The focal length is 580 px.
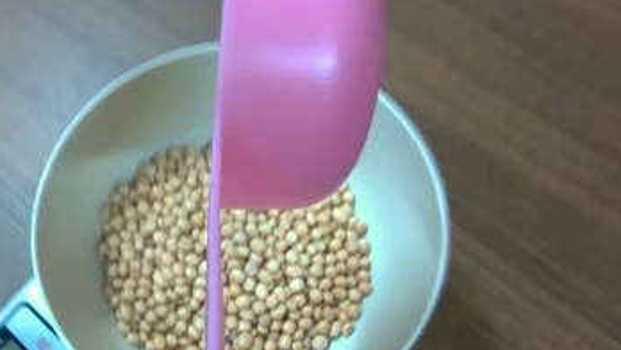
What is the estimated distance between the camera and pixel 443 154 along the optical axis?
0.368 meters

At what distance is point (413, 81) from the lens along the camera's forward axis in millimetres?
390

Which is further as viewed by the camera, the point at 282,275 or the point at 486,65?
the point at 486,65

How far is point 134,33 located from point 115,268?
0.197 m

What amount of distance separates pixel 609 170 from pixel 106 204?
11.44 inches

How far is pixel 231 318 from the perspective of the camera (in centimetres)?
26.2

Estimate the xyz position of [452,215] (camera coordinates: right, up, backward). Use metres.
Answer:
(0.080, -0.024, -0.351)

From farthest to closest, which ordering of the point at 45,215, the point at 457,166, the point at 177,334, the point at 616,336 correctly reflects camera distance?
the point at 457,166, the point at 616,336, the point at 177,334, the point at 45,215

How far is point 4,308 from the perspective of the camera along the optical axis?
0.304m

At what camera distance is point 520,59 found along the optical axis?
0.403 m

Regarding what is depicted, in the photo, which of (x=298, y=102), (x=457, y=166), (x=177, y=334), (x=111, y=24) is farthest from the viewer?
(x=111, y=24)

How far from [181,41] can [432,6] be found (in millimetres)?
174

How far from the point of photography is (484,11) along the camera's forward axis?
1.375 feet

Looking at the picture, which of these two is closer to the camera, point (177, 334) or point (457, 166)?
point (177, 334)

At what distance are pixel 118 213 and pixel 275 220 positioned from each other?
0.077m

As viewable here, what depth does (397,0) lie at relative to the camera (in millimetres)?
419

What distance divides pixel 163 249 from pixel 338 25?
0.600ft

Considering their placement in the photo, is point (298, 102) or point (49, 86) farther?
point (49, 86)

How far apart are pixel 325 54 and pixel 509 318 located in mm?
257

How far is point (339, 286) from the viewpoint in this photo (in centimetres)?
27.9

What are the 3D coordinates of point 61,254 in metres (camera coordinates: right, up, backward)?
(-0.108, -0.034, -0.236)

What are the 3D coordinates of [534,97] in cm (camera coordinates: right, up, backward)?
(13.7, 4.8, -39.1)

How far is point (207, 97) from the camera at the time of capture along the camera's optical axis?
28.8cm
